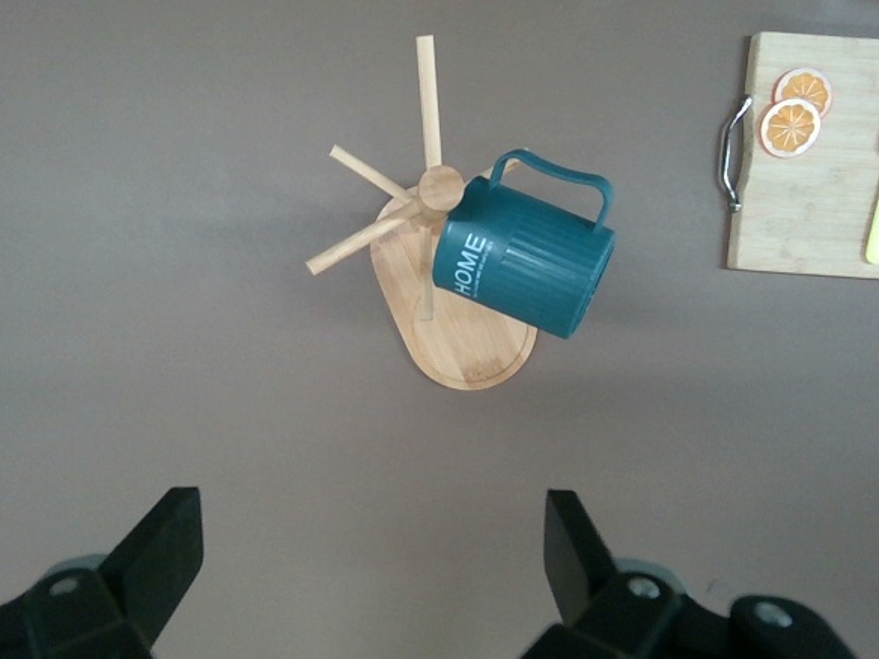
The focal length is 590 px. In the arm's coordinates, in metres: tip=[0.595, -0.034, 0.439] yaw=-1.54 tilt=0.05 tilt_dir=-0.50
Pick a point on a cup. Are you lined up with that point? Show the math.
Cup: pixel (526, 259)
Where the gripper would land: (389, 346)
Error right in the image: about 0.086 m
Error up in the image: about 0.079 m
Image right, in the arm's axes = (cos(yaw), sin(yaw)) = (cos(-1.54), sin(-1.54)) = (0.031, -1.000)
Image up, in the arm's axes = (-sin(yaw), cos(yaw)) = (1.000, 0.031)
Move = error right * image right + error up * image up = 0.086 * (0.031, -1.000) + 0.079 * (1.000, 0.031) = (0.082, -0.084) m
Target = tip + move = (0.595, -0.034) + (0.082, -0.084) = (0.677, -0.118) m
Distance to move = sqrt(0.082^2 + (-0.084)^2) = 0.117 m
Lined up (within 0.02 m)? 0.117 >= 0.02, so no
